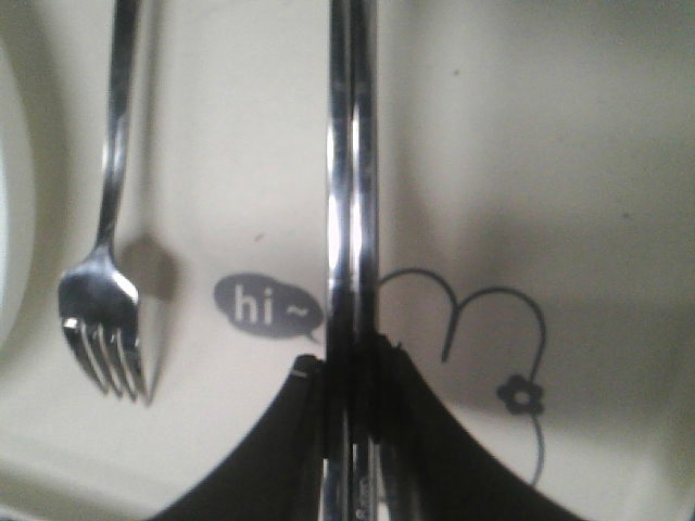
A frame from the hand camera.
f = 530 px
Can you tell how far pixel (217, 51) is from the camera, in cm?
approx. 13.7 centimeters

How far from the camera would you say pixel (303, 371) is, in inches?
approx. 4.1 inches

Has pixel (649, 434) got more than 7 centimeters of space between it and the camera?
yep

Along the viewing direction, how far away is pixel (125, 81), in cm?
approx. 14.3 centimeters

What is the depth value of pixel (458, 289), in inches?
approx. 5.4 inches

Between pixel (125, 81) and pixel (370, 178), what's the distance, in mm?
approx. 77 millimeters

